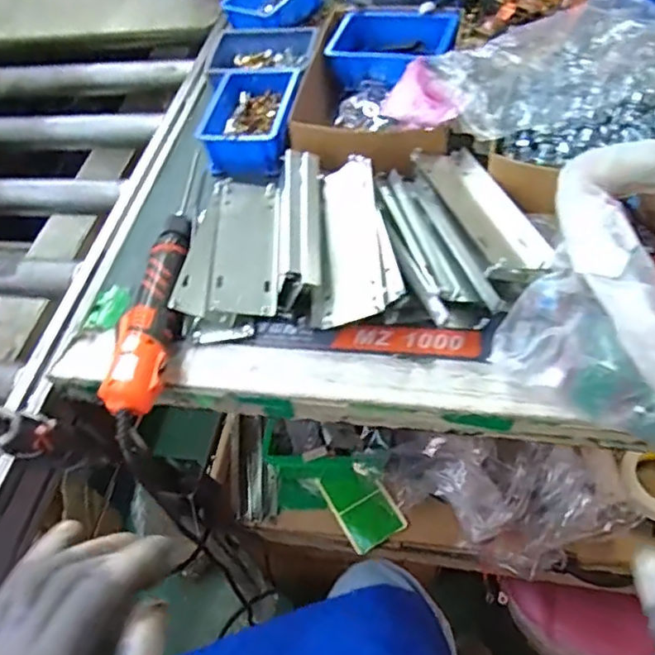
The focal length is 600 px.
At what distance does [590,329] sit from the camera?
18.72 inches

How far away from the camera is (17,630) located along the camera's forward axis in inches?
11.02

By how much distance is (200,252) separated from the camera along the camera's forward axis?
0.607m

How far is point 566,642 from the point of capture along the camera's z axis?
896mm

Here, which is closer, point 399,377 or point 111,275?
point 399,377

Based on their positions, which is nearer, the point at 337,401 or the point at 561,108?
the point at 337,401

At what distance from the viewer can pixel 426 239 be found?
588 millimetres

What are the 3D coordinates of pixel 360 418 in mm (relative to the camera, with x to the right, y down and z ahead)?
(29, 81, 533)

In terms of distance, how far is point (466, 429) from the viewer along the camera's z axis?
522 millimetres

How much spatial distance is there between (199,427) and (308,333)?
0.820 m

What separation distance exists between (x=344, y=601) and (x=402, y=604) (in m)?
0.061

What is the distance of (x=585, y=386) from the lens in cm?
46.9

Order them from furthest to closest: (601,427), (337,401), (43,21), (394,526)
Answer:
(43,21), (394,526), (337,401), (601,427)

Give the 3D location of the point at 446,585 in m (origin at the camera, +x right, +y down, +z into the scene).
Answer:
(0.235, 0.511, 1.195)

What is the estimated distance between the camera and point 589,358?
462 millimetres

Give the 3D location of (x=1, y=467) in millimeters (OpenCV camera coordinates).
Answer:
(-294, 126, 541)

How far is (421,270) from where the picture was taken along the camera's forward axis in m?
0.546

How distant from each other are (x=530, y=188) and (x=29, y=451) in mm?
522

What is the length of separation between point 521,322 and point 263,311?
0.767 ft

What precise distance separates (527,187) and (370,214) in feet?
0.522

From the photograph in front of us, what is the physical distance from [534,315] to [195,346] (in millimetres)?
308

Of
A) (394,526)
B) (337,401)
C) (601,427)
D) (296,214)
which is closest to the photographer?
(601,427)

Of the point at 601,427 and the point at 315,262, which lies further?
the point at 315,262
